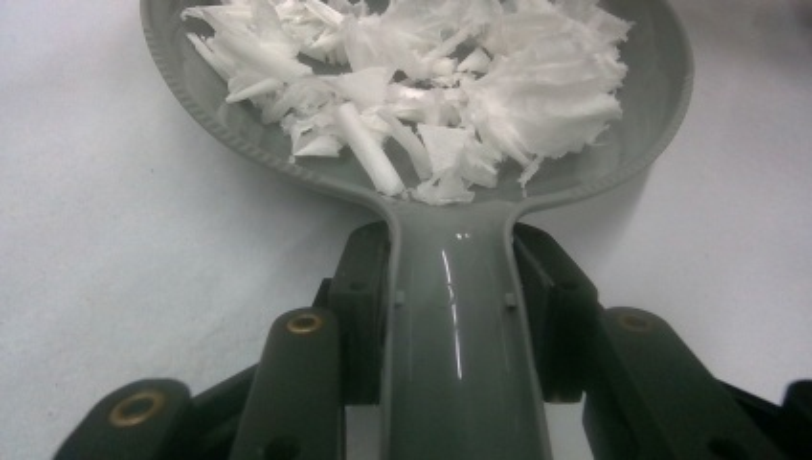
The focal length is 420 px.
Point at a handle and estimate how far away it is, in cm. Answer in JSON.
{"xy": [460, 401], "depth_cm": 6.7}
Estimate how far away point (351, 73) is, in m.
0.119
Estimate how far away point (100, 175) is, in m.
0.126
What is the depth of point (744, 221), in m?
0.148
